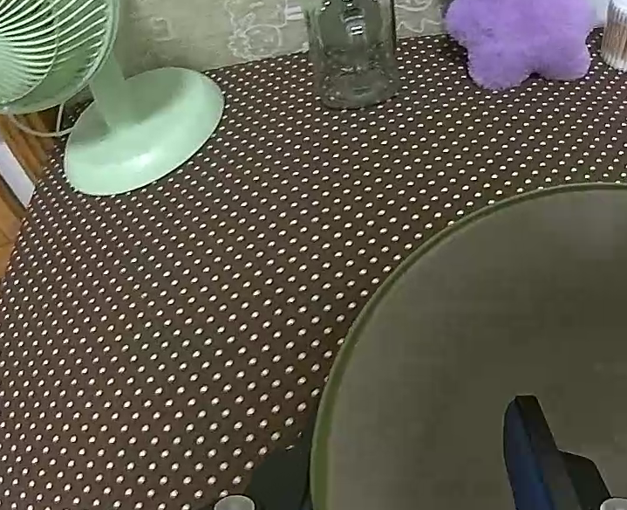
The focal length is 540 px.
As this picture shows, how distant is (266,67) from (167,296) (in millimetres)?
265

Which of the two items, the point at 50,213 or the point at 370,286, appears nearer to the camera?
the point at 370,286

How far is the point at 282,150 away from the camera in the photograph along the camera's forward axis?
1.428 feet

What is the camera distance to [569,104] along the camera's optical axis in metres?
0.413

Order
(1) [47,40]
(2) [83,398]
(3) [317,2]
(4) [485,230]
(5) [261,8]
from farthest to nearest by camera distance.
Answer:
(5) [261,8] → (3) [317,2] → (2) [83,398] → (1) [47,40] → (4) [485,230]

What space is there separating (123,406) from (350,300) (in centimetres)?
16.4

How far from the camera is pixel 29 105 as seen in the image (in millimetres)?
353

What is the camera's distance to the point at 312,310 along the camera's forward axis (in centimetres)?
33.8

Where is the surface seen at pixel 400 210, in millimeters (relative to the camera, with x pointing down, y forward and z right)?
(-31, 373, 61)

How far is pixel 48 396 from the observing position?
0.339 metres

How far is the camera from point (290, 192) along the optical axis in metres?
0.404

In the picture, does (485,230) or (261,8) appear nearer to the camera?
(485,230)

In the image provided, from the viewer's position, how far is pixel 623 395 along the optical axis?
0.387 ft

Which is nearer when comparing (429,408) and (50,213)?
(429,408)

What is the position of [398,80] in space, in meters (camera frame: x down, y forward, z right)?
(-0.151, 0.445, 0.070)

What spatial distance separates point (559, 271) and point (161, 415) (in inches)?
10.55

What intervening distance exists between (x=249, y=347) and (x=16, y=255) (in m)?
0.252

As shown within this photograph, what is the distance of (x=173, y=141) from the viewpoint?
1.471 feet

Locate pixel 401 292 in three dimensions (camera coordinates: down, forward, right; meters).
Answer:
(0.008, 0.106, 0.017)

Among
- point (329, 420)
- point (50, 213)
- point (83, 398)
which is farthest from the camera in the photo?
point (50, 213)

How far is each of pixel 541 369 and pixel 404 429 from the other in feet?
0.137

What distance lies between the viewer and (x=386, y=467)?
9.8 centimetres

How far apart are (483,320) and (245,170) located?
33.4 centimetres
